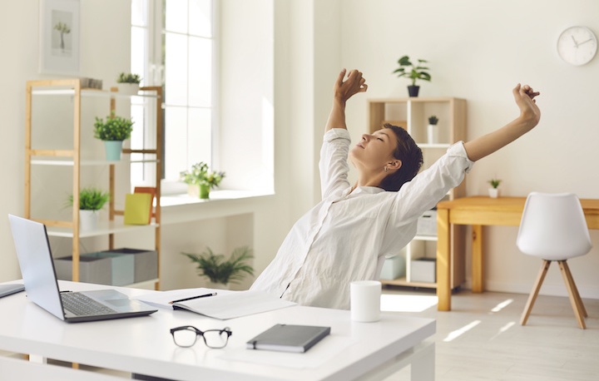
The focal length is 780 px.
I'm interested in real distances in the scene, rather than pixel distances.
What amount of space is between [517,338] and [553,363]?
524mm

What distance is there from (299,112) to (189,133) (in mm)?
952

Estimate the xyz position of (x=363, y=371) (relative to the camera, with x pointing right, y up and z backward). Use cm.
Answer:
(13, -36, -155)

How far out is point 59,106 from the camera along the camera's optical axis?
4199mm

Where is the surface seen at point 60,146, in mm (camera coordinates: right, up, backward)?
(-1298, 237, -4219)

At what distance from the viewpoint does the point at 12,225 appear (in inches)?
81.5

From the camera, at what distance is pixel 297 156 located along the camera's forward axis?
629 centimetres

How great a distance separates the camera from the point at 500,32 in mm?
5992

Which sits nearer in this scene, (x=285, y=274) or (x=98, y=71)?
(x=285, y=274)

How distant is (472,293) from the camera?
5.96 metres

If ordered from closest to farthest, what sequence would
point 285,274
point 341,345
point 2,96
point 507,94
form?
point 341,345, point 285,274, point 2,96, point 507,94

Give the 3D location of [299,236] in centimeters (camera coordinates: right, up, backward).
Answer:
(0, -15, -246)

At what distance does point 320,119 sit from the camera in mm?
6301

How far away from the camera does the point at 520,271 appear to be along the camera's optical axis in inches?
236

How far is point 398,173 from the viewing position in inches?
101

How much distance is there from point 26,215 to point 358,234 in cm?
221

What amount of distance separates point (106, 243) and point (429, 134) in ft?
8.83

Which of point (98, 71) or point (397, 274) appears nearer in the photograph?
point (98, 71)

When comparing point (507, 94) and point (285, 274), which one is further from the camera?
point (507, 94)

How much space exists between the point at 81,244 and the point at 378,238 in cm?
250

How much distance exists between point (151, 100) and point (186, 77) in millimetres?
666

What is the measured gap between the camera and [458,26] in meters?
6.13

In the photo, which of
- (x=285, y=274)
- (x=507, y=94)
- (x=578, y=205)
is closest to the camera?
(x=285, y=274)
